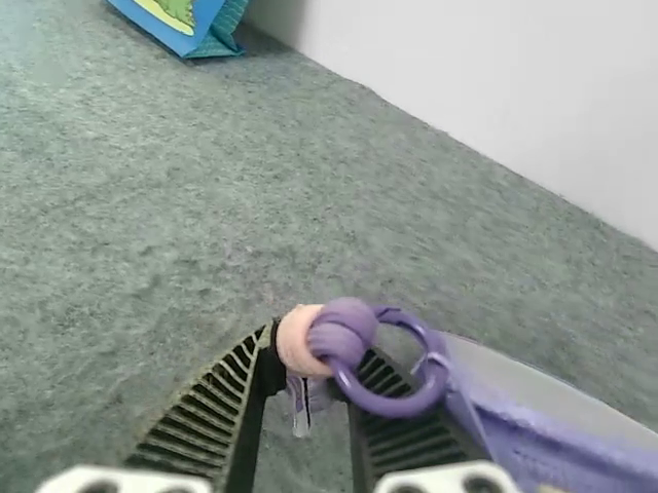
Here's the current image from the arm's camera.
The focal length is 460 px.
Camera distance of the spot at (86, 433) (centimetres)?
21.4
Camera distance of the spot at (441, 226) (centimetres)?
38.5
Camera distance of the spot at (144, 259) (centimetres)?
29.2
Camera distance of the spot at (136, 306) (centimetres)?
26.7
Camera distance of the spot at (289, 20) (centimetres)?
56.5
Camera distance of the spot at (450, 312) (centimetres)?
31.7
